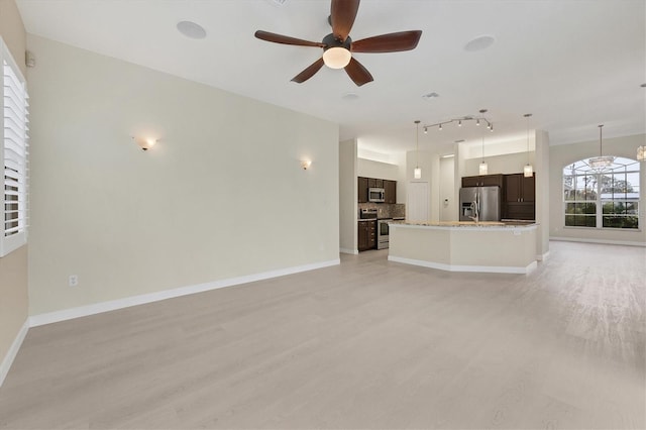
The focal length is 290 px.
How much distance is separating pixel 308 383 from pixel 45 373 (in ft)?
6.55

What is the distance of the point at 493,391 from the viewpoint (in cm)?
196

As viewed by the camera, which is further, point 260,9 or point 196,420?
point 260,9

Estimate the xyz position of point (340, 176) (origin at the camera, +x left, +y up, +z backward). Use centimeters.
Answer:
(-47, 103, -770)

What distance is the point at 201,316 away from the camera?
130 inches

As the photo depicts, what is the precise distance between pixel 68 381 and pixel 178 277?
6.51 ft

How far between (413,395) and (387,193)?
765 cm

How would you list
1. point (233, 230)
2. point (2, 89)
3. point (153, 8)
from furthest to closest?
point (233, 230), point (153, 8), point (2, 89)

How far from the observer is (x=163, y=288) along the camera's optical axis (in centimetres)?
393

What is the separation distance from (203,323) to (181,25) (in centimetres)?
309

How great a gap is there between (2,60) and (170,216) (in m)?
2.25

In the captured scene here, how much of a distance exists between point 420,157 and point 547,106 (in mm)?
3977

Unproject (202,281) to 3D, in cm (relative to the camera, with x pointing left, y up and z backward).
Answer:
(178, -98, -429)

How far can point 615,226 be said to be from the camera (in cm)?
870

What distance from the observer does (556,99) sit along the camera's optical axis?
495cm

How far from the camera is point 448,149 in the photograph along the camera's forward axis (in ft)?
29.2

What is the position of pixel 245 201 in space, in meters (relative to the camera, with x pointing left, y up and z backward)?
(1.26, 0.22, -4.75)

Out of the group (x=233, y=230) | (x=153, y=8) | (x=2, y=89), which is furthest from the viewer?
(x=233, y=230)

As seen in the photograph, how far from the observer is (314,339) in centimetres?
272

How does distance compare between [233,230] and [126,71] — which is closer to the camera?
[126,71]

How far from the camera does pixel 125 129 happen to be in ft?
11.9

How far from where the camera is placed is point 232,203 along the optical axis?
4.60 m

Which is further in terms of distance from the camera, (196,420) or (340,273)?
(340,273)
